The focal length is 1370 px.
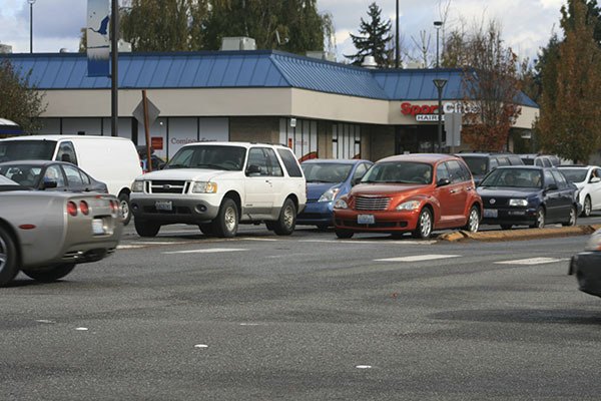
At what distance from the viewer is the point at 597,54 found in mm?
73375

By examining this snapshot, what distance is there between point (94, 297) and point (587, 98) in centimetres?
5898

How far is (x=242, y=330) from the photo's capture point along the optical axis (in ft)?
37.2

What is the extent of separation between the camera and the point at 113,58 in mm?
37219

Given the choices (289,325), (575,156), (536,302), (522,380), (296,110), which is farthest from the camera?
(575,156)

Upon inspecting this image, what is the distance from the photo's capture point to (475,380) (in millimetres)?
8891

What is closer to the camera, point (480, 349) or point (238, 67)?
point (480, 349)

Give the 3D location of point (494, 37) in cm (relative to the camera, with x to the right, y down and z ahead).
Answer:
(968, -813, 6856)

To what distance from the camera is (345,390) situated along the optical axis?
8445 mm

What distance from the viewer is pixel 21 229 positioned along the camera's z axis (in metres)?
14.4

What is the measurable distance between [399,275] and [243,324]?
568 centimetres

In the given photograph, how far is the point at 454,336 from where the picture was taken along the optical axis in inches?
438

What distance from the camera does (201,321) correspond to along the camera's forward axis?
11.9 m

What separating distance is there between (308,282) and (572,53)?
56.9 m

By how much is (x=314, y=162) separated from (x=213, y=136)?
29766 mm

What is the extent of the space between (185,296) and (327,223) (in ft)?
52.3

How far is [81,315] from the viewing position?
12.2 m

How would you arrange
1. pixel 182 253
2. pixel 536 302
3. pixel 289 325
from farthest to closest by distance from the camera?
pixel 182 253 → pixel 536 302 → pixel 289 325

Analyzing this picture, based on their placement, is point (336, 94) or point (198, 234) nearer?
point (198, 234)

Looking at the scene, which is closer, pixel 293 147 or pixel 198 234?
pixel 198 234

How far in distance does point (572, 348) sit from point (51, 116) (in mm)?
54046

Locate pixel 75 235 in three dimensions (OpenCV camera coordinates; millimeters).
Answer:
(-2406, 370, 14688)

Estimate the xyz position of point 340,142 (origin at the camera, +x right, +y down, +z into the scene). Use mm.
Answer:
(1958, -2851, 67938)
